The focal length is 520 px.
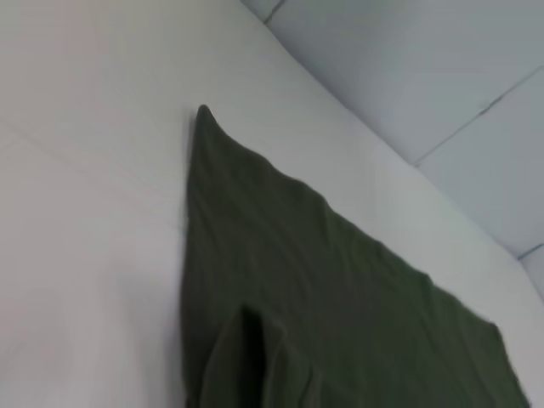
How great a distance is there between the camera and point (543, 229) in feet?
3.517

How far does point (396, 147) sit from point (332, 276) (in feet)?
1.762

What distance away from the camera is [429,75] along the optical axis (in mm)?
862

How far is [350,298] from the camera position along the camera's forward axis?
0.461 m

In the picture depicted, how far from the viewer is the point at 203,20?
25.18 inches

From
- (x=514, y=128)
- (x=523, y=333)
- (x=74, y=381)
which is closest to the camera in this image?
(x=74, y=381)

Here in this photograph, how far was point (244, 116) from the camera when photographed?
0.547m

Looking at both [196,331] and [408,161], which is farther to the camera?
[408,161]

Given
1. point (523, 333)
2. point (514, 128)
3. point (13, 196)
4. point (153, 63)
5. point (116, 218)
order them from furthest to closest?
point (514, 128) > point (523, 333) > point (153, 63) > point (116, 218) > point (13, 196)

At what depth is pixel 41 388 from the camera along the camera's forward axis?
0.709 feet

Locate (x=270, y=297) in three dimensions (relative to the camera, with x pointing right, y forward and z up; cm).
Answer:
(0.3, 37.5, -6.6)

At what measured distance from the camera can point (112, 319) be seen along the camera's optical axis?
264 millimetres

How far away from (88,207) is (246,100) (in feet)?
1.039

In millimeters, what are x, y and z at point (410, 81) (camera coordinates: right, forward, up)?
(241, 868, 211)

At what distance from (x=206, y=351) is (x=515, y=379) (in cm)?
49.3

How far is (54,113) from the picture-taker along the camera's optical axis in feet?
1.088

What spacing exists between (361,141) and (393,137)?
133 mm

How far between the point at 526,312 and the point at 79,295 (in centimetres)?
83.7

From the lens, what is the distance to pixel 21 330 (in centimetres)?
22.6

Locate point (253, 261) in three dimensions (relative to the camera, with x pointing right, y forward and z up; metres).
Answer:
(-0.009, 0.389, -0.041)

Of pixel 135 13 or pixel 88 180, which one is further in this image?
pixel 135 13

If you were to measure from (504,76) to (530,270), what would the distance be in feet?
1.464

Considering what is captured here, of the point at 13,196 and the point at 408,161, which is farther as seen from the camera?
the point at 408,161
